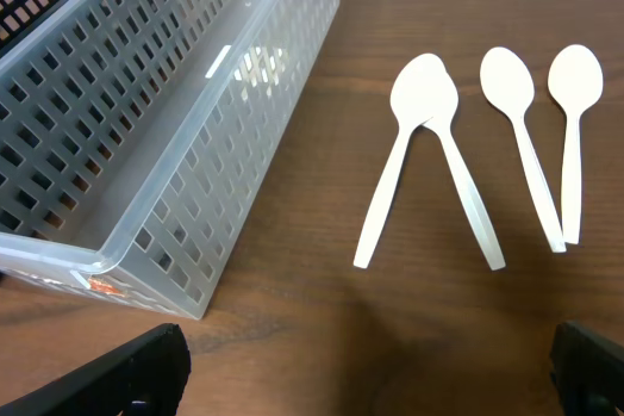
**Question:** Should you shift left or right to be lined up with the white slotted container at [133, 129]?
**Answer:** left

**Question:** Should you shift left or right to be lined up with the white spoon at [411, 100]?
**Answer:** right

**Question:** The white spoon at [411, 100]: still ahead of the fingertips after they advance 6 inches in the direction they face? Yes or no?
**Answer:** yes

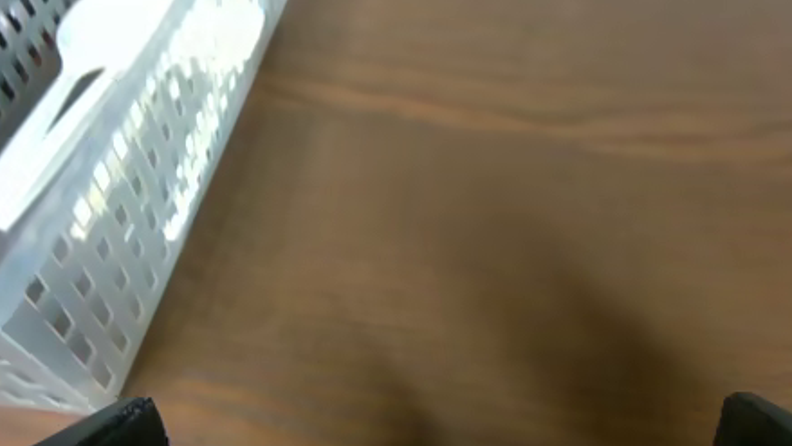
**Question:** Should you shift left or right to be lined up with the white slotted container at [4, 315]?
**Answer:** left

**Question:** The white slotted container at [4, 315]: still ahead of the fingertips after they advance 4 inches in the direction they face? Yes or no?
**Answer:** no

